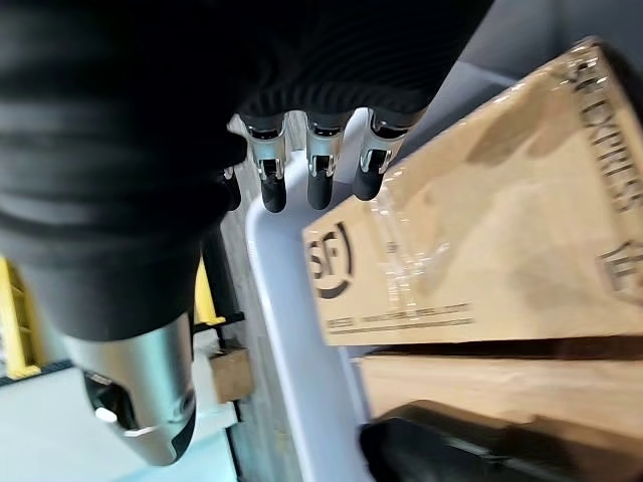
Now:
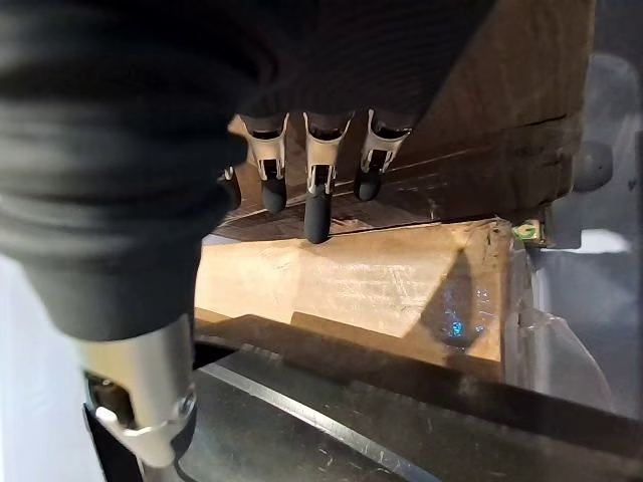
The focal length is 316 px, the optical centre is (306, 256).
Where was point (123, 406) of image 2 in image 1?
on the gripper
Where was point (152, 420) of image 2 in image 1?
on the gripper
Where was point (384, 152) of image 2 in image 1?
on the gripper
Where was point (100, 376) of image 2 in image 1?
on the gripper
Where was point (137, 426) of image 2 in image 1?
on the gripper
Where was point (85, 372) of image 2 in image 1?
on the gripper
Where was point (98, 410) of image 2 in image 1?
on the gripper
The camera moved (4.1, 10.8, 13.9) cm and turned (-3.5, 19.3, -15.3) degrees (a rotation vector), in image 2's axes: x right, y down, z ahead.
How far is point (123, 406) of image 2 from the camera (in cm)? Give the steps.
In image 1: it moves with the camera, so can't triangulate
Estimated depth ≈ 7.0 cm
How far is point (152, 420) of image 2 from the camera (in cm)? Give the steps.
In image 1: it moves with the camera, so can't triangulate
Estimated depth ≈ 7.4 cm
